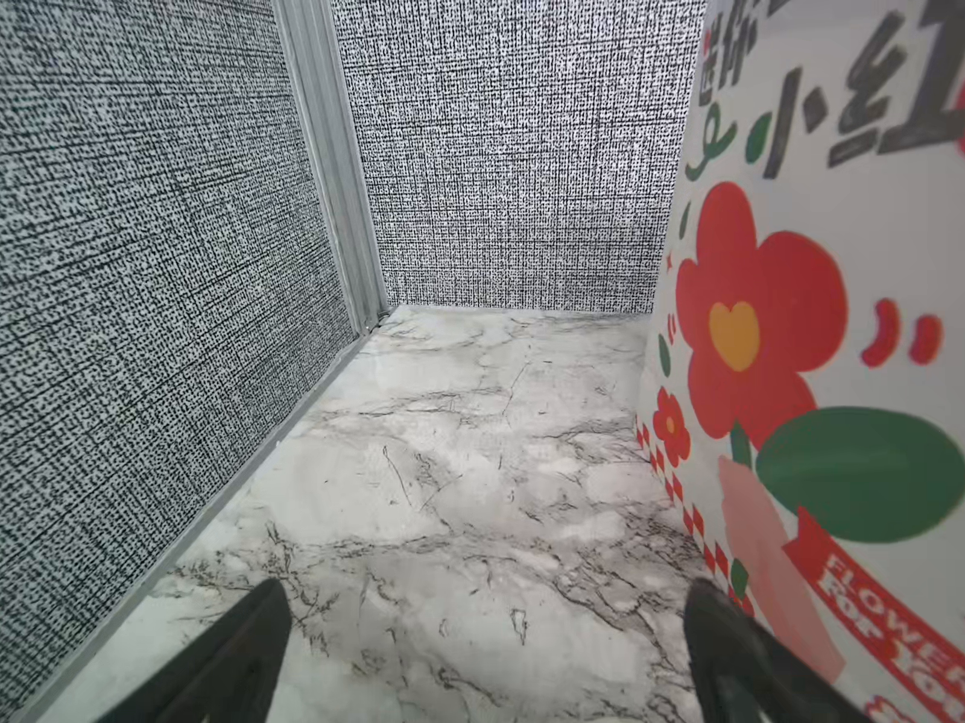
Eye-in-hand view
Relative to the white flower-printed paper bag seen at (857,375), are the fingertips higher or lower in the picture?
lower
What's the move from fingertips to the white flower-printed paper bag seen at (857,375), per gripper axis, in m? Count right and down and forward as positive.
(+0.107, -0.035, +0.039)
